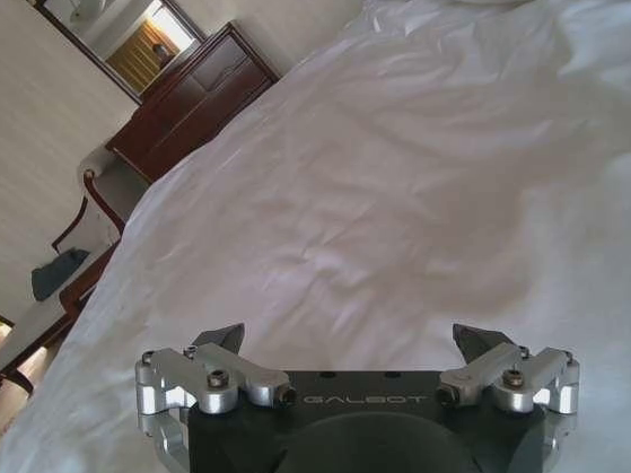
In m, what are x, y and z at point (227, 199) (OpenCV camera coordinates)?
(-0.158, -0.067, 0.803)

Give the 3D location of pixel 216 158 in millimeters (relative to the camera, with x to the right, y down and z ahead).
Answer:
(-252, -198, 1134)

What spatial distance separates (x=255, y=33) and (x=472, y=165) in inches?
123.94

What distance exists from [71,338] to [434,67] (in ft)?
2.88

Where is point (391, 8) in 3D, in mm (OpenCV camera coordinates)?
(166, -498, 952)

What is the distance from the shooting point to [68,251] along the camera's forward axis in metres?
3.54

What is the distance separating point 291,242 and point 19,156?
3.66 meters

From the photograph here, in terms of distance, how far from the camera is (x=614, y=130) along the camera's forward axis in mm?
264

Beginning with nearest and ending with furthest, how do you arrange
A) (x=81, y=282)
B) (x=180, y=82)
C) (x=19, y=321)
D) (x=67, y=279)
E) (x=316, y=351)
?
(x=316, y=351)
(x=81, y=282)
(x=180, y=82)
(x=67, y=279)
(x=19, y=321)

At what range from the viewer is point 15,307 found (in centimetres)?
395.2

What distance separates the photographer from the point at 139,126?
115.38 inches

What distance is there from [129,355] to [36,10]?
326.7 cm

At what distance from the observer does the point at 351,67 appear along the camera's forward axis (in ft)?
2.71

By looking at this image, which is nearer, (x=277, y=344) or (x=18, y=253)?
(x=277, y=344)

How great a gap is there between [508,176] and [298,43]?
3.19 metres

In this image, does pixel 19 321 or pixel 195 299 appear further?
pixel 19 321

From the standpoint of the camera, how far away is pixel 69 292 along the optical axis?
69.81 inches

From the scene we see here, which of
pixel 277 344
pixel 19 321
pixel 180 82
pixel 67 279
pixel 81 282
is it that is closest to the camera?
pixel 277 344

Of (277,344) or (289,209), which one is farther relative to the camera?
(289,209)

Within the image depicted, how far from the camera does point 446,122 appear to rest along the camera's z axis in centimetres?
45.5

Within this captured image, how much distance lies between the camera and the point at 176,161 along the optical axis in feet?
10.00

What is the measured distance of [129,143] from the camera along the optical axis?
2975 millimetres

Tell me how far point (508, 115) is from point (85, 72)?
347.2cm
